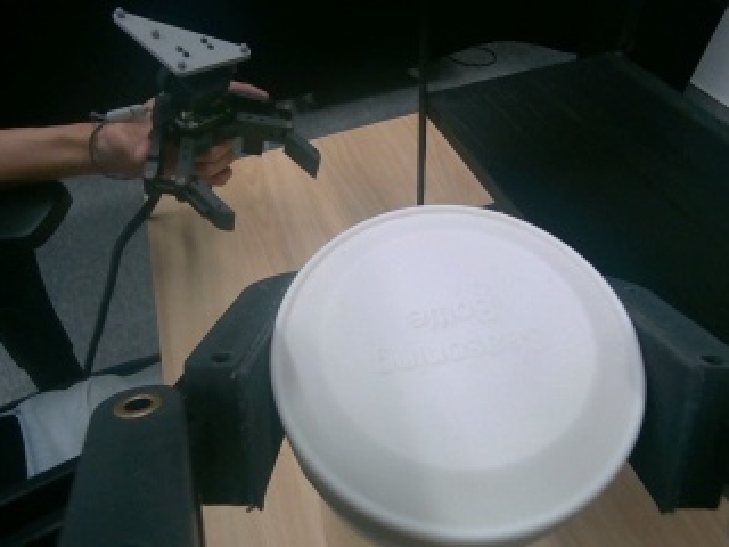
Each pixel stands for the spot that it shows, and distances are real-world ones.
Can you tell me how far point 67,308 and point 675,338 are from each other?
4.920 feet

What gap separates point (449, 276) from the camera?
0.307 ft

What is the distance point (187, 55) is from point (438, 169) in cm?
39.6

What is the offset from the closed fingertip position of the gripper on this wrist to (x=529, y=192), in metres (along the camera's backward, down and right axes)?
(-0.269, -0.070, 0.114)

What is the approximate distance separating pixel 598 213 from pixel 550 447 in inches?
12.90

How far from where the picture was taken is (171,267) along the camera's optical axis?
2.038 ft

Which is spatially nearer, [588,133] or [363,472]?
[363,472]

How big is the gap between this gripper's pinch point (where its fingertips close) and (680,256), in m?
0.295

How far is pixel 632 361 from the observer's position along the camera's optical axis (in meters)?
0.081

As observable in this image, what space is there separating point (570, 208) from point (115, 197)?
158.5 centimetres

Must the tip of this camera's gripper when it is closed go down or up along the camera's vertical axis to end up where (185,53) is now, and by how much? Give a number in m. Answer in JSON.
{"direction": "up", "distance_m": 0.178}

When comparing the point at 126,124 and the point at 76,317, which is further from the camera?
the point at 76,317

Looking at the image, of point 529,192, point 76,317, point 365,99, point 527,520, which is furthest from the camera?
point 365,99

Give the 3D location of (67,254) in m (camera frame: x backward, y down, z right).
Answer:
(-1.465, -0.055, -0.846)

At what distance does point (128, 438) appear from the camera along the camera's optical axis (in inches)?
2.51

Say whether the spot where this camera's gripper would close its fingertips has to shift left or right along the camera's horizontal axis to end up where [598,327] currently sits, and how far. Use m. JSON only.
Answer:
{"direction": "right", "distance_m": 0.026}

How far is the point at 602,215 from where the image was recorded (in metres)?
0.357

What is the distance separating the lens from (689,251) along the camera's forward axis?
0.329 metres

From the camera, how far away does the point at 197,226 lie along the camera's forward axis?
66.9 centimetres

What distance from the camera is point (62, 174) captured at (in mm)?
516

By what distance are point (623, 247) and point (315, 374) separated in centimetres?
31.5

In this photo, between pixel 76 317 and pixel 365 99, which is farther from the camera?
pixel 365 99

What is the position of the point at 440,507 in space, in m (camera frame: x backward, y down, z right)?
(-0.071, 0.034, 0.011)

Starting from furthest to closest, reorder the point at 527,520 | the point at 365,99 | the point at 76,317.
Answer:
1. the point at 365,99
2. the point at 76,317
3. the point at 527,520

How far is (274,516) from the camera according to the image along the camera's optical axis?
1.330 feet

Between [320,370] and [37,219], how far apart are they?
1.711 feet

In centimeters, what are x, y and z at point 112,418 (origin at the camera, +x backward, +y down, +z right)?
(-6.8, 1.9, -3.3)
